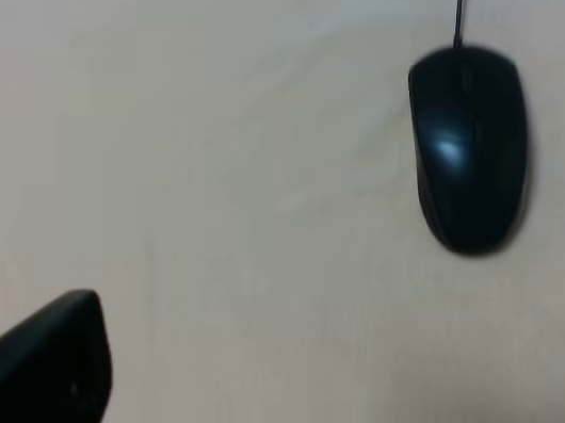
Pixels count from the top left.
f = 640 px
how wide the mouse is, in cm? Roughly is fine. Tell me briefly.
Approximately 6 centimetres.
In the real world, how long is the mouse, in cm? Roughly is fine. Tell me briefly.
Around 11 centimetres, longest side.
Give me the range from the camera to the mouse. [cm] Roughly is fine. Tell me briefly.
32 centimetres or so.
